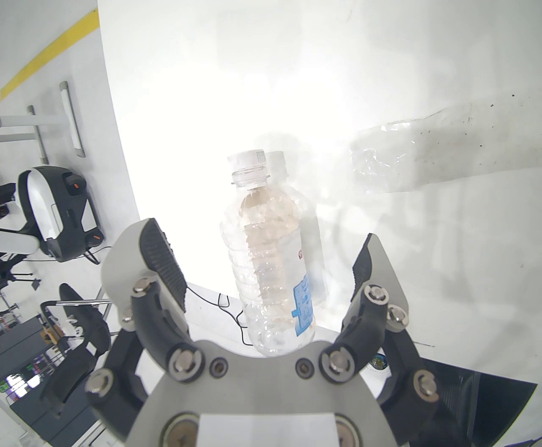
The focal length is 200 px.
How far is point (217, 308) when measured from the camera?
1.278 metres

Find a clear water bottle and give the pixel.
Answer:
(271,276)

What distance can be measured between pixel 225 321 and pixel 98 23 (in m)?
1.791

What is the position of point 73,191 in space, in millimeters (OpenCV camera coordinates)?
(-1339, -236, 1352)

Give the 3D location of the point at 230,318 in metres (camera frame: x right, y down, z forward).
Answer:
(-0.212, 0.584, 1.253)

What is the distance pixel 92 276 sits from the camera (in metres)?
1.884

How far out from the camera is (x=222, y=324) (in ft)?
4.271

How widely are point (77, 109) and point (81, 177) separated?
46.4cm

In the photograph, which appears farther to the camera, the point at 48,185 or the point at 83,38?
the point at 48,185

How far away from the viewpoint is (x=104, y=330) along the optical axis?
3.963 ft

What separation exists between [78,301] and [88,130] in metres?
1.055

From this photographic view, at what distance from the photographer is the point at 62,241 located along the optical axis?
4.324ft

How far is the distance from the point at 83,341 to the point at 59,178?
107.2 centimetres

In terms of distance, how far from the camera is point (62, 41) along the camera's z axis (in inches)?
41.33

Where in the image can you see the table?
(297, 85)

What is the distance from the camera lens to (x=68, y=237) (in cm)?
134.2

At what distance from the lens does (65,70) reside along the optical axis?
3.662ft

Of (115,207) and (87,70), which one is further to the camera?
(115,207)
